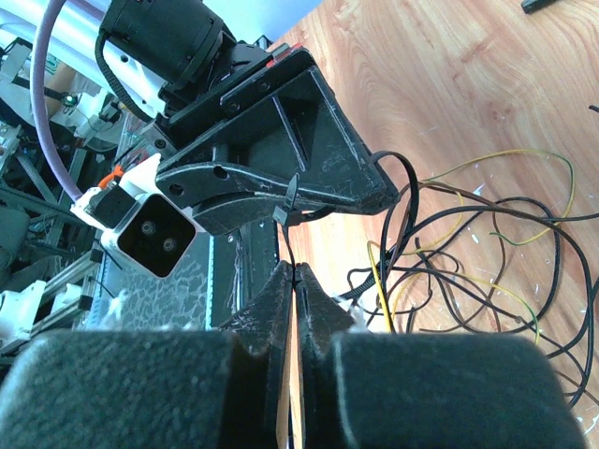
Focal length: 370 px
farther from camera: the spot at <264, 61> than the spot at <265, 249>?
no

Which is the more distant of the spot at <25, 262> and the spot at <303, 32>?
the spot at <25, 262>

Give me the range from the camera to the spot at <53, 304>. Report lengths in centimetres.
around 89.0 cm

